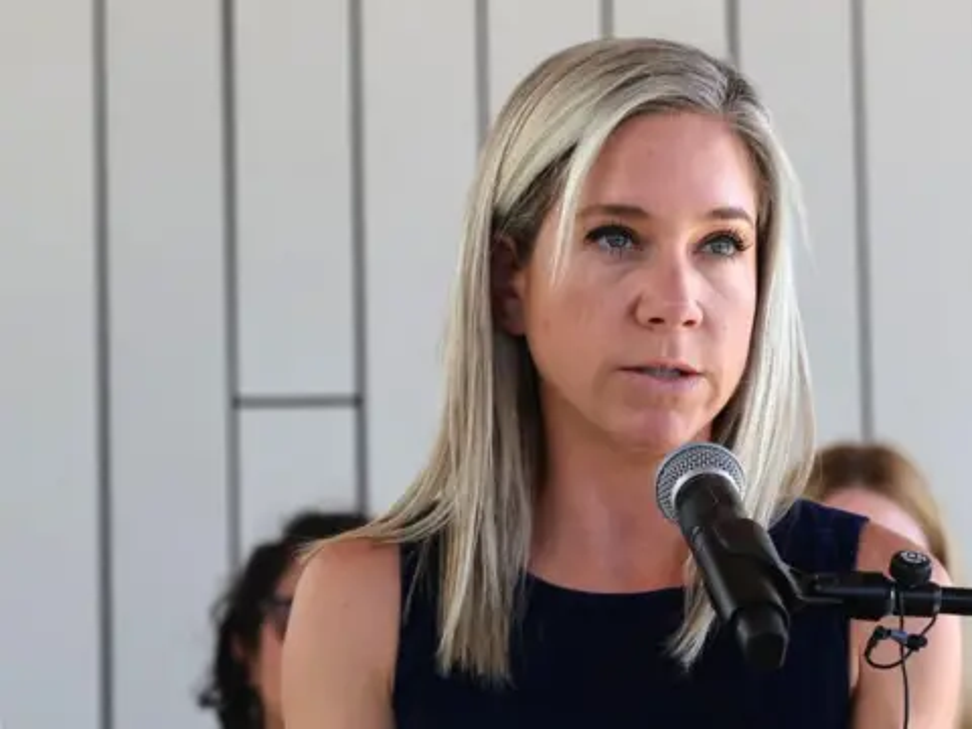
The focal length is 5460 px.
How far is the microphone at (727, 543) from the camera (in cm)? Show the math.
Edges: (677, 448), (783, 661)
Physical size across the line of sight ≈ 11.0 cm
Apparent size = √((783 - 677)² + (661 - 448)²) = 238 px
Distance from the camera = focal length × physical size / apparent size = 5460 × 11.0 / 238 = 252.4 cm
